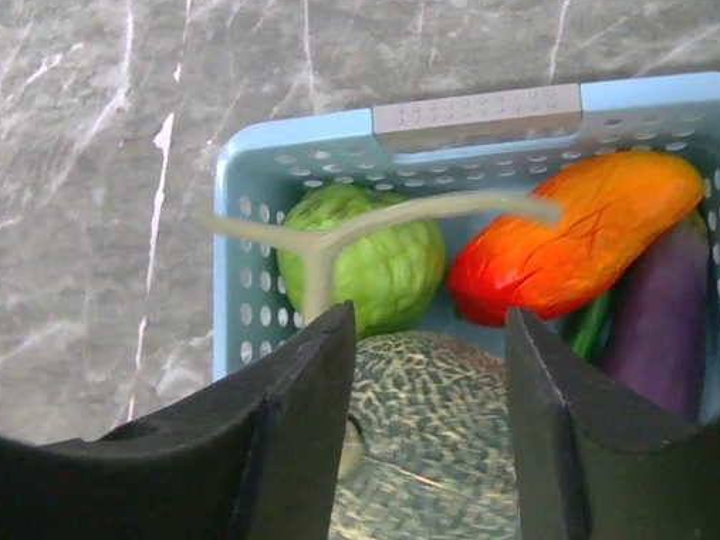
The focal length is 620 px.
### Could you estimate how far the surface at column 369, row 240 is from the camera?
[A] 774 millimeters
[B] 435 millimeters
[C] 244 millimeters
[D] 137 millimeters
[C]

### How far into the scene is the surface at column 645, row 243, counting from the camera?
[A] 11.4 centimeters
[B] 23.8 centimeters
[B]

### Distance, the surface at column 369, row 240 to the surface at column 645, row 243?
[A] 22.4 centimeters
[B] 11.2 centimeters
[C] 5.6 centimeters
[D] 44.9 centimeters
[B]

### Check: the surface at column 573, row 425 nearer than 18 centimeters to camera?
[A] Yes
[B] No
[A]

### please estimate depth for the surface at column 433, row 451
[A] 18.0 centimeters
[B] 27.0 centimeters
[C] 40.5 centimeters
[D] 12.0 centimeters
[A]

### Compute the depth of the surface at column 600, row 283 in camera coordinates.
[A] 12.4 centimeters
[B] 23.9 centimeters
[B]

